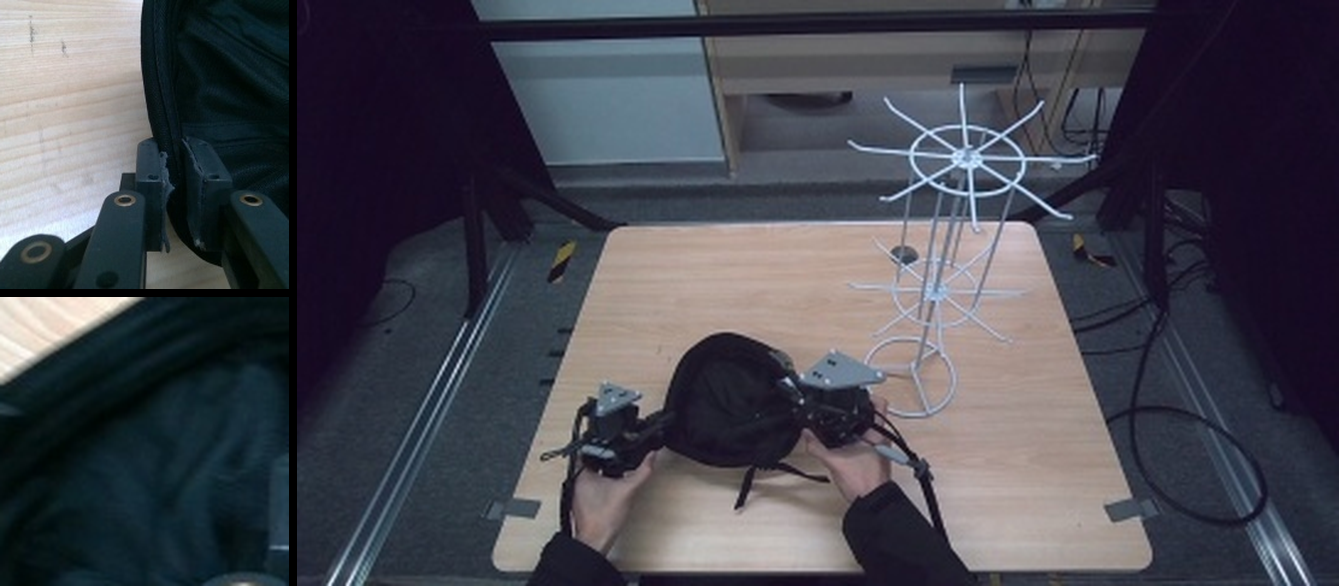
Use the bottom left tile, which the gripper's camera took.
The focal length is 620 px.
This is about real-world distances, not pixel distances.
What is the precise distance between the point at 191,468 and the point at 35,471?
2.33 inches

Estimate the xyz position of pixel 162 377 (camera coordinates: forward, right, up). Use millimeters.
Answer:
(249, 8, 25)

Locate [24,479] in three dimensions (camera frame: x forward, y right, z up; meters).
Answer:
(0.248, -0.043, -0.015)

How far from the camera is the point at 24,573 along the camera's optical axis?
0.758ft

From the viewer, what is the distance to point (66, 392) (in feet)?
0.814

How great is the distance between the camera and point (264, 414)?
0.735 feet

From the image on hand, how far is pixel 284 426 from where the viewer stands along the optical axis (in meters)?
0.217

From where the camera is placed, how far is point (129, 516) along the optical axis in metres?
0.232

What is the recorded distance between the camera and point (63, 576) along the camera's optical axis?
0.730 ft

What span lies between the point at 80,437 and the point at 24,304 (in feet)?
0.579

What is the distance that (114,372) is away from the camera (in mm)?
248

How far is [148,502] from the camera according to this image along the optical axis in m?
0.234

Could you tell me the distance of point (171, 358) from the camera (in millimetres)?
244

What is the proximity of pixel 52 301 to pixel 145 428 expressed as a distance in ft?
0.589

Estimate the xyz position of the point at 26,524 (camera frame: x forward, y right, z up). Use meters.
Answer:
(0.241, -0.041, -0.031)
